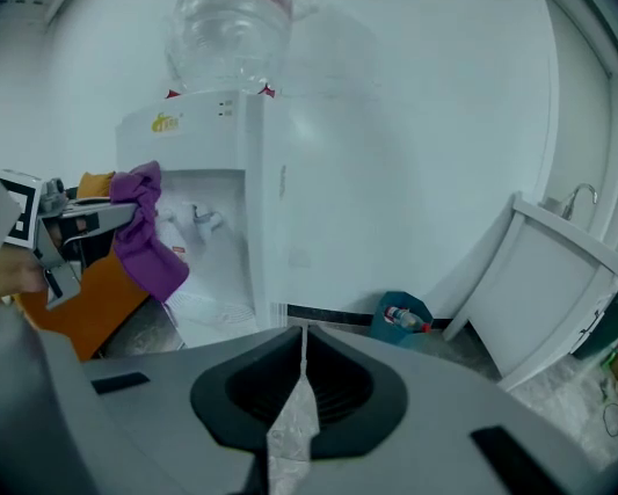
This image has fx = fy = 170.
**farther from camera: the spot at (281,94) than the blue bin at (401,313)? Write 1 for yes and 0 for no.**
0

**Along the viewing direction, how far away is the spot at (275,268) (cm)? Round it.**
40cm.

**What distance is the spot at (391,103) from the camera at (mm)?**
421mm.

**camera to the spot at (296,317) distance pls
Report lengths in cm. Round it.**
90cm.

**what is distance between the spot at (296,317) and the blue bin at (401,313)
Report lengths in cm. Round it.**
53cm.

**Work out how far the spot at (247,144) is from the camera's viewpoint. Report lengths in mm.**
195mm.

